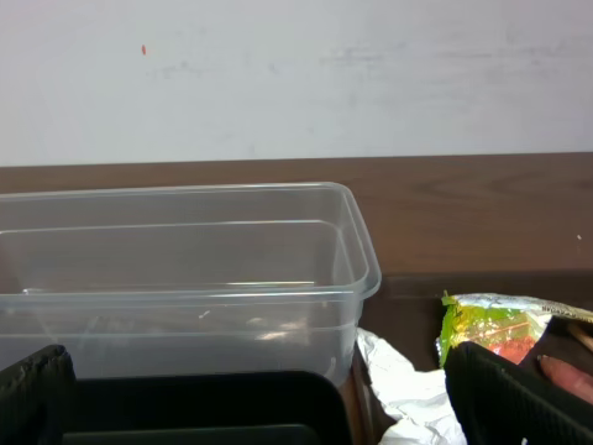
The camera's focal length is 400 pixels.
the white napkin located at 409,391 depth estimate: 25.1cm
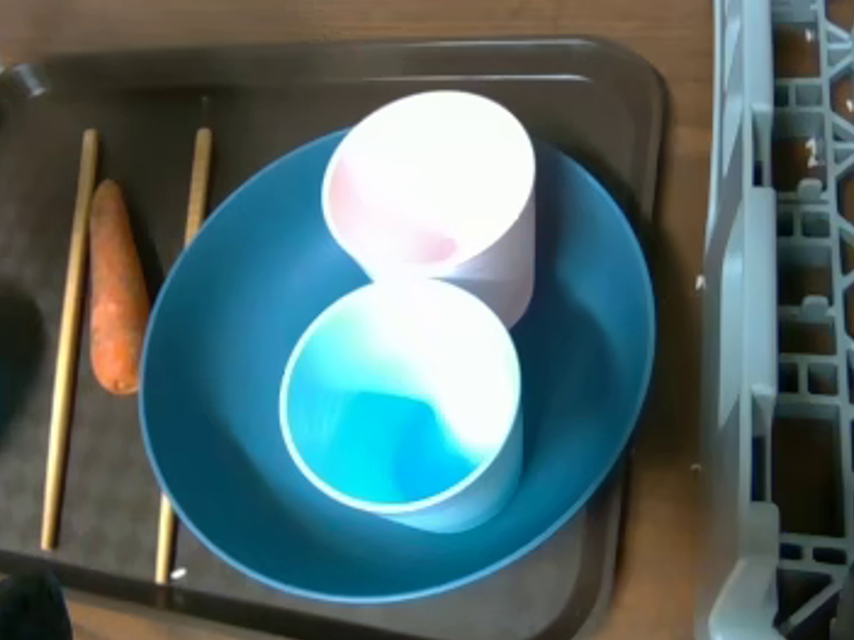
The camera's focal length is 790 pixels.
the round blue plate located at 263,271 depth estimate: 35.2cm
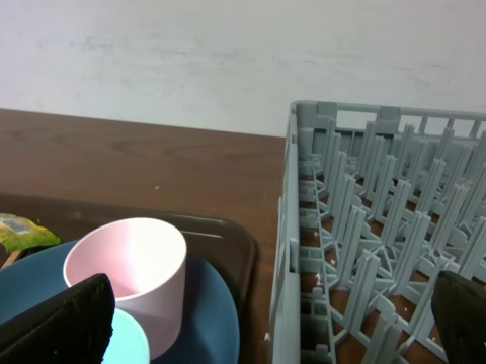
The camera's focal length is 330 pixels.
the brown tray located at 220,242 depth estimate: 35.7cm
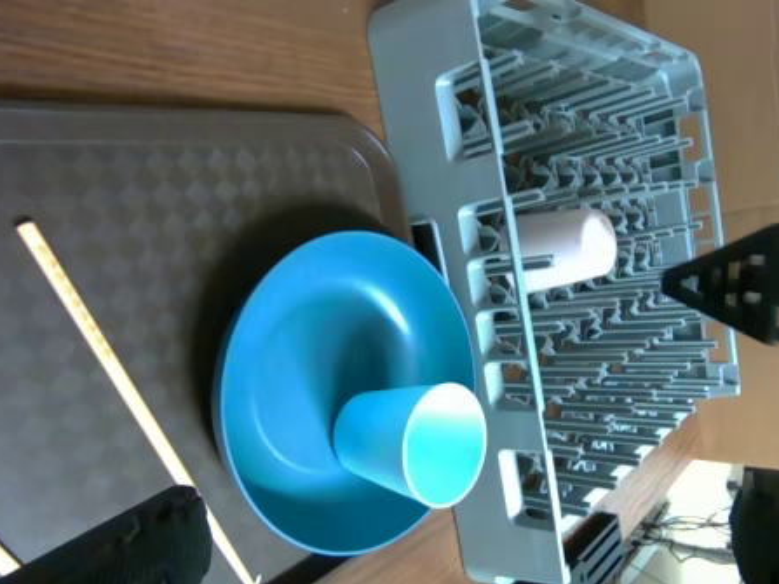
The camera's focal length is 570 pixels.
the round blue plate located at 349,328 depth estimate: 40.2cm
